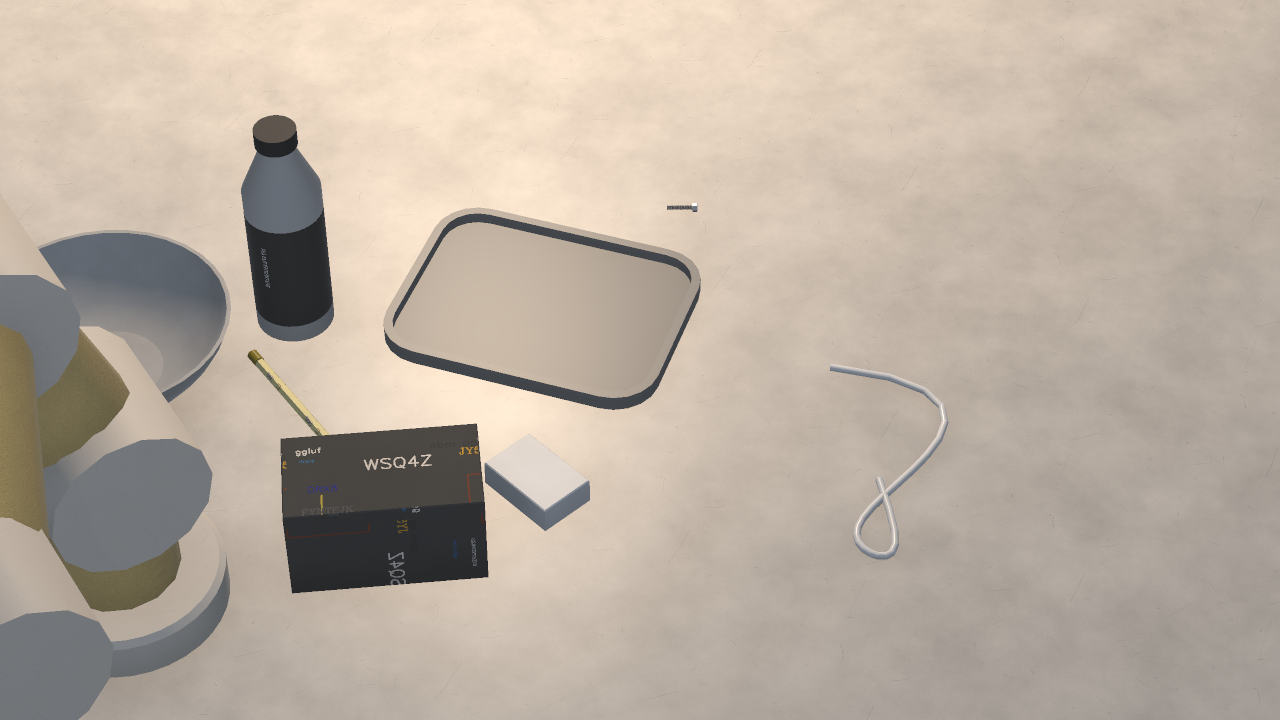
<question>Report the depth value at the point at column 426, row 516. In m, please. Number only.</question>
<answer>1.73</answer>
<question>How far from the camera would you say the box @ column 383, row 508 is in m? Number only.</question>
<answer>1.72</answer>
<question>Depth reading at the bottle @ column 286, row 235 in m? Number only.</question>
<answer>1.86</answer>
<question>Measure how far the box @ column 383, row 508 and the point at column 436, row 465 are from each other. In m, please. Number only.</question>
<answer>0.05</answer>
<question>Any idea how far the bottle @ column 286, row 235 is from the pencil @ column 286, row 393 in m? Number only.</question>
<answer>0.11</answer>
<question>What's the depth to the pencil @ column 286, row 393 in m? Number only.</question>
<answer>1.89</answer>
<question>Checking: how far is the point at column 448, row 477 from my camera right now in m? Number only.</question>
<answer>1.74</answer>
